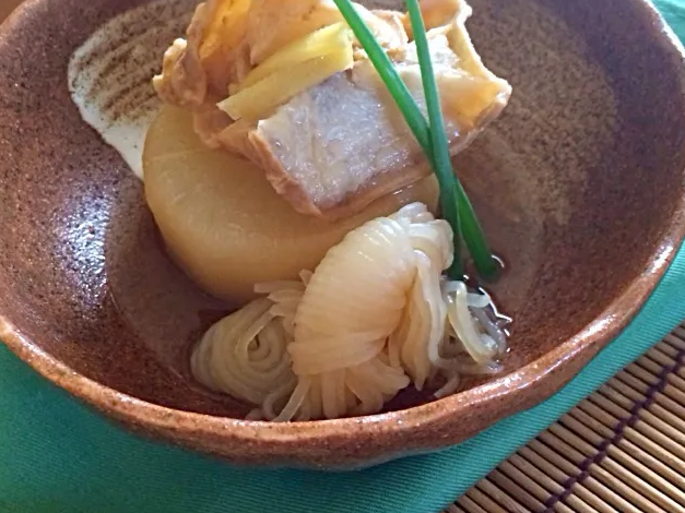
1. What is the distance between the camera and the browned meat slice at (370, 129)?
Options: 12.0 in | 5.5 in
12.0 in
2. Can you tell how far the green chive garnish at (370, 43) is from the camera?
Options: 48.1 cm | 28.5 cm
28.5 cm
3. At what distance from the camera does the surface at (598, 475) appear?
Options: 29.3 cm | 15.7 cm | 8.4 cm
29.3 cm
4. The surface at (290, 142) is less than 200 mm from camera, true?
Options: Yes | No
No
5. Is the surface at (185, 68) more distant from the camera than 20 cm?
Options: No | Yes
Yes
